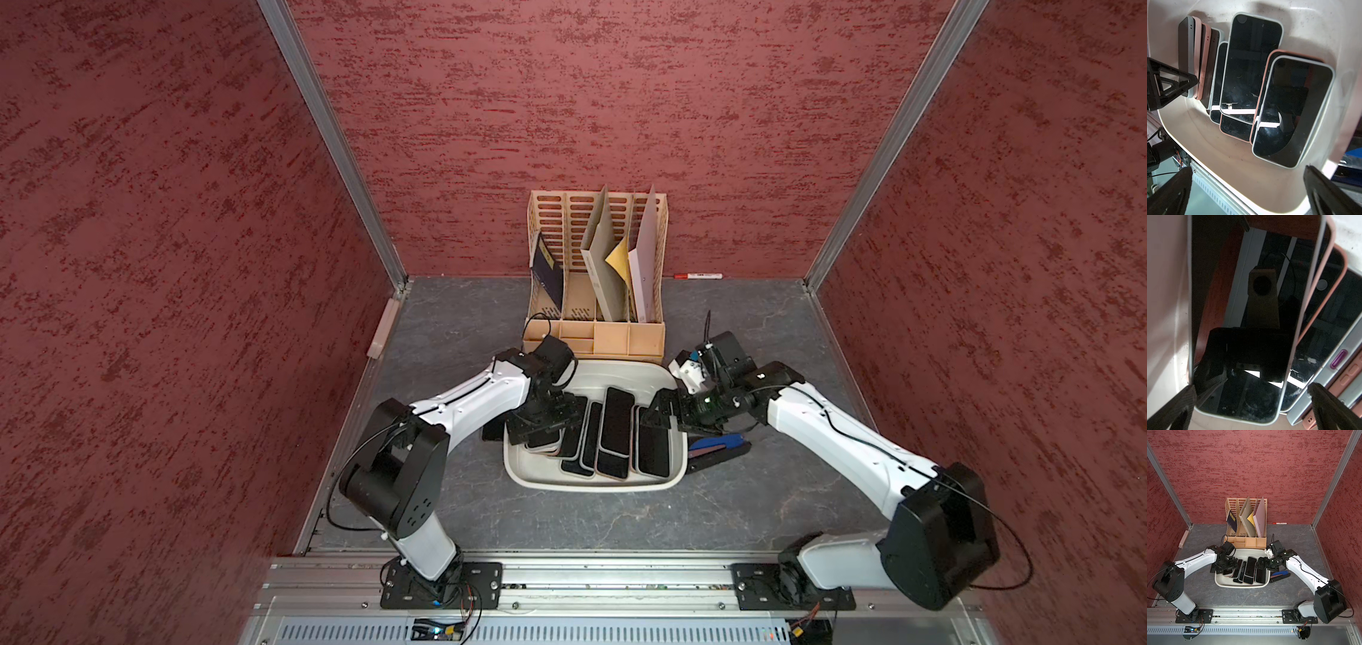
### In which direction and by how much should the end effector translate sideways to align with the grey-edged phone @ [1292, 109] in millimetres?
Right 63 mm.

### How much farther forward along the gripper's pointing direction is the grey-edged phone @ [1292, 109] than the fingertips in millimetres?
Approx. 84 mm.

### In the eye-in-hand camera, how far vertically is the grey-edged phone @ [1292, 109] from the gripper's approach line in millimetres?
Up 9 mm.

